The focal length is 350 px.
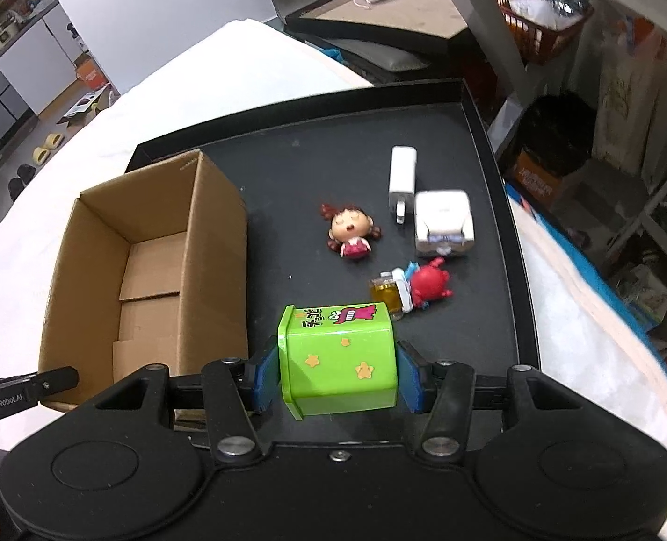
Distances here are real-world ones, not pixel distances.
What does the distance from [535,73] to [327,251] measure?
1.588 feet

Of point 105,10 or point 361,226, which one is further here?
point 105,10

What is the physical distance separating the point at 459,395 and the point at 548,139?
0.631 meters

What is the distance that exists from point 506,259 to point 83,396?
0.364 m

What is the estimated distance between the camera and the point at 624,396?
0.179 meters

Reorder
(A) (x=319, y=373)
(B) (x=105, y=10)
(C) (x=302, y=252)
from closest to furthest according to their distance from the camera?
(A) (x=319, y=373) → (C) (x=302, y=252) → (B) (x=105, y=10)

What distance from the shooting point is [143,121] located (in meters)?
0.468

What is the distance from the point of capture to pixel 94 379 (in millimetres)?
243

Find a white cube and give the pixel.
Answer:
(444,223)

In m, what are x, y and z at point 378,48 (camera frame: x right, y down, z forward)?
(0.065, -0.326, 0.435)

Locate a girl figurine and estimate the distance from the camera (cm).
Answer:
(351, 230), 26.2 cm

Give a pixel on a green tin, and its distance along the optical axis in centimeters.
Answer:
[339,360], 12.7 centimeters

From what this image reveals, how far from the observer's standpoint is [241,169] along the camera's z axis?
0.348 m

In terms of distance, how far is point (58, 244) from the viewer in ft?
1.291

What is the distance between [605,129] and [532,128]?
157 millimetres

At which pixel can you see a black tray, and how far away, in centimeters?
(283,150), 34.5 centimeters

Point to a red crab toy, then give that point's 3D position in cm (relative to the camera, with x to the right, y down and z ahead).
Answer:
(416, 288), at (5.8, 1.3, 23.9)

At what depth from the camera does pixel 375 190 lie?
0.302 metres

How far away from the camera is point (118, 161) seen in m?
0.435

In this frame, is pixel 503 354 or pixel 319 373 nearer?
pixel 319 373

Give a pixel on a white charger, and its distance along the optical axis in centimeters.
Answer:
[402,178], 26.2 centimeters

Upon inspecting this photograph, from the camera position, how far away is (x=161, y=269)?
11.93 inches

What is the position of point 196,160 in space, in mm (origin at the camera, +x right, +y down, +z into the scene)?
(-104, -83, 240)
